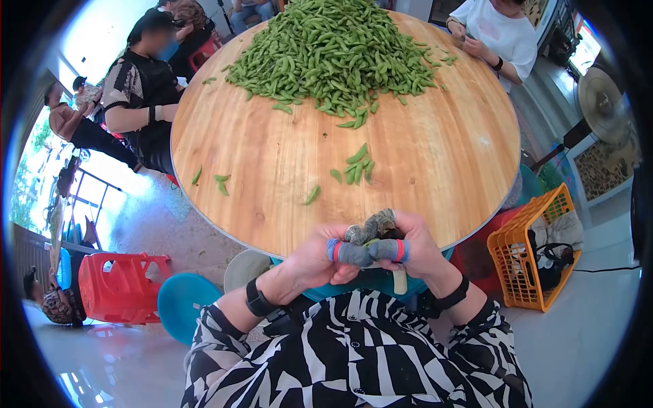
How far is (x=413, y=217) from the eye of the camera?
0.254 metres

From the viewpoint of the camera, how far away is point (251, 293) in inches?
10.83

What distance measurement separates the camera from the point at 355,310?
0.320 m

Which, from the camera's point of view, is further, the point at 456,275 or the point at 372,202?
the point at 372,202

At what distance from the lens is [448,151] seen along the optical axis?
39.0 centimetres

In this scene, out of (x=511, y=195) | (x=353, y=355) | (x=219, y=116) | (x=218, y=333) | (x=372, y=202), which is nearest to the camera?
(x=353, y=355)

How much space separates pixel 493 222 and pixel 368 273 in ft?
2.094

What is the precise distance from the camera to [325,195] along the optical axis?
384 millimetres

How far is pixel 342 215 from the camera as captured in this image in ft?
1.219

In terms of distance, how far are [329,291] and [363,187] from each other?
0.203 m

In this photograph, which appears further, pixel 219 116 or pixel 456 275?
pixel 219 116

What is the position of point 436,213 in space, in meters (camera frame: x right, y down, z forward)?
(0.204, 0.001, 0.358)

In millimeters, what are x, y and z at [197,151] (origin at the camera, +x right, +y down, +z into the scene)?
(-331, -154, 434)

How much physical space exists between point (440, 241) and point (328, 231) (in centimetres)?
22.1

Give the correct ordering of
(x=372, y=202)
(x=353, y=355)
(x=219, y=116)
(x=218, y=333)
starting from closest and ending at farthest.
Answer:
(x=353, y=355), (x=218, y=333), (x=372, y=202), (x=219, y=116)

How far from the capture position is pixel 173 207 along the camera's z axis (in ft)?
3.950

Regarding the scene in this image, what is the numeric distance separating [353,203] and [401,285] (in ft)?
0.550

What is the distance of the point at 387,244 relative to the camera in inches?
9.33

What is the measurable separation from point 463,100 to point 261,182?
1.859 feet

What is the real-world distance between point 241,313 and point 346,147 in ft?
1.161

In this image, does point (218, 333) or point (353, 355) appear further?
point (218, 333)

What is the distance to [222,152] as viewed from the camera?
0.422 meters

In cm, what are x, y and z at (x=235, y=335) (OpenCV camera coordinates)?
(-14.7, 19.3, 26.5)
